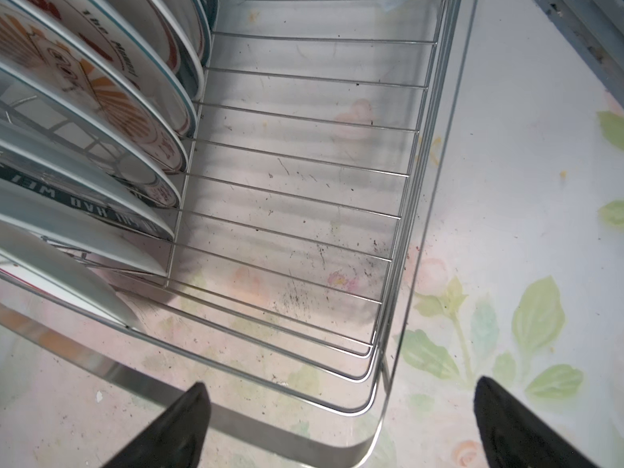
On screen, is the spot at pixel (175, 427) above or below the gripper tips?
The spot at pixel (175, 427) appears below the gripper tips in the image.
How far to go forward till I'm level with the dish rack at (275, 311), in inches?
5.0 inches.
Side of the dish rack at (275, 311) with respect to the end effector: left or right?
Left for the dish rack at (275, 311).
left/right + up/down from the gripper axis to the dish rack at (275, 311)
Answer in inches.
It's 2.1 inches to the left and 2.9 inches down in the gripper's frame.
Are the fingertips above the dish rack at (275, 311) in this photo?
No.
